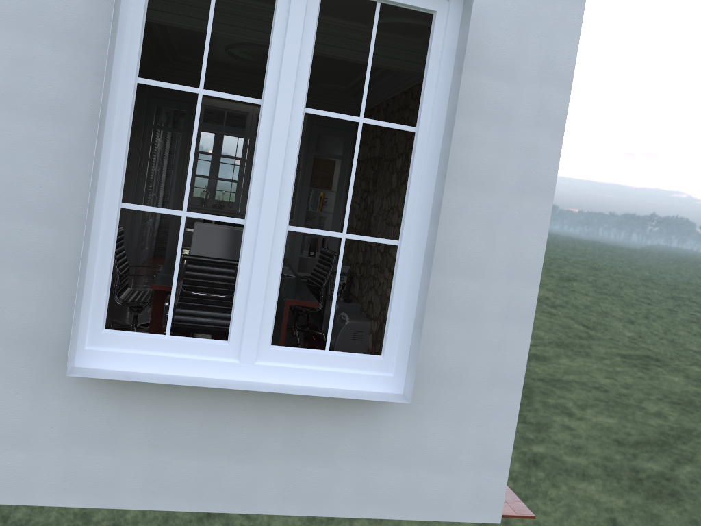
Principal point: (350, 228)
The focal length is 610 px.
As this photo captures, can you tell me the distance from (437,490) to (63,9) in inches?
115

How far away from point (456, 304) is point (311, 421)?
36.9 inches

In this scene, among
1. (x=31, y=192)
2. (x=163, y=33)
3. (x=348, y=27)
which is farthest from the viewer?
(x=163, y=33)

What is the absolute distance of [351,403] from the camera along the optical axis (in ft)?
9.93

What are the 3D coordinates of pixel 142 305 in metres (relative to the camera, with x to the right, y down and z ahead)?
(-1.80, 0.66, 5.24)

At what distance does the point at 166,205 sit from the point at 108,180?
942 centimetres

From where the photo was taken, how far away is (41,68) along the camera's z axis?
8.65 ft

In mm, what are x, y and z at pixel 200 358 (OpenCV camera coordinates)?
(-677, 583, 2732)

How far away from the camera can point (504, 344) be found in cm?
317

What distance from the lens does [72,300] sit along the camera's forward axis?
8.96 feet

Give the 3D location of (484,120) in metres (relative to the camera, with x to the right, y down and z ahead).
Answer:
(0.68, -0.55, 3.06)

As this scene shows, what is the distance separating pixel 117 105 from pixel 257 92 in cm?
568

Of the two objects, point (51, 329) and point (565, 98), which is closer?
point (51, 329)

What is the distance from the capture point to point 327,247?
865 cm

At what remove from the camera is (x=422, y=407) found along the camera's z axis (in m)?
3.10

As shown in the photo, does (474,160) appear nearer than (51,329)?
No

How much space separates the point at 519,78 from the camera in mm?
3078

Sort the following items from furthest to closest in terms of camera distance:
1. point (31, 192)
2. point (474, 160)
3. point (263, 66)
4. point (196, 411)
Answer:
point (263, 66)
point (474, 160)
point (196, 411)
point (31, 192)

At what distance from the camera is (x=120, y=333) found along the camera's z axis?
8.77ft

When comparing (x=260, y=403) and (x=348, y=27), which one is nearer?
(x=260, y=403)

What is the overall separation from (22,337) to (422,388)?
74.9 inches

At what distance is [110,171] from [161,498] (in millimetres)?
1557

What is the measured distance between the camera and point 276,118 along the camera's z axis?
2718 mm
